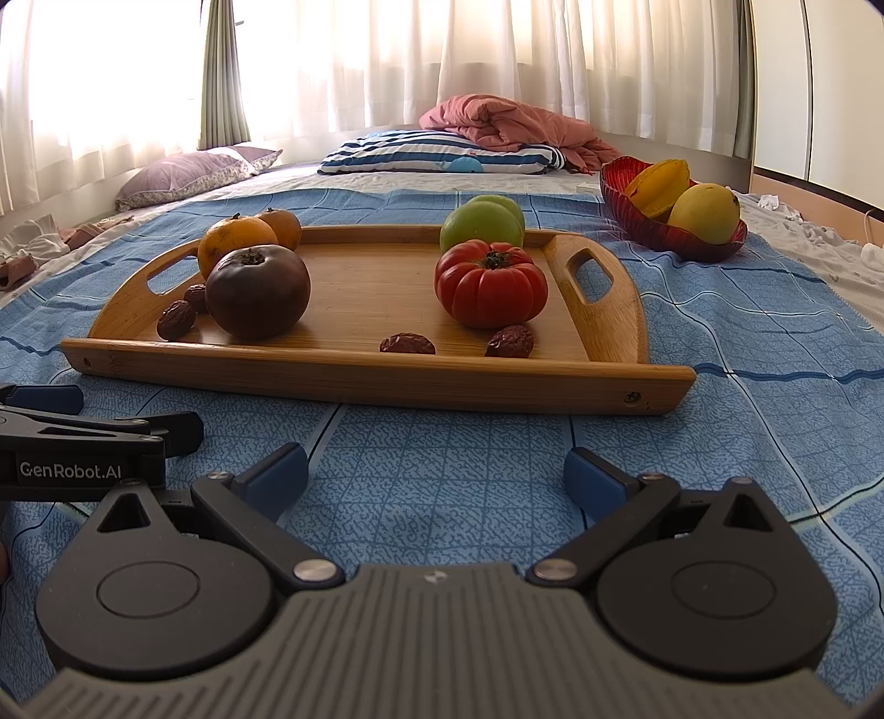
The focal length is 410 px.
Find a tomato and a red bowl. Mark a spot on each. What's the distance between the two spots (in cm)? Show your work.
Tomato: at (486, 285), depth ≈ 21.7 cm
Red bowl: at (618, 173), depth ≈ 50.6 cm
Offset in the image plane ≈ 31.7 cm
Depth offset = 50.6 - 21.7 = 28.9 cm
Distance = sqrt(offset in the image plane^2 + depth offset^2) = sqrt(31.7^2 + 28.9^2) = 42.9 cm
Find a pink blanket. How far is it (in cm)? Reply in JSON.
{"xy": [495, 123], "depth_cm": 103.0}
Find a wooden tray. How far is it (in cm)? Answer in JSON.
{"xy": [369, 273], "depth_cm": 32.6}
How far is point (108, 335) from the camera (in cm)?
22.0
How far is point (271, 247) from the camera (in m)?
0.234
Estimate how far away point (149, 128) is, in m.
1.122
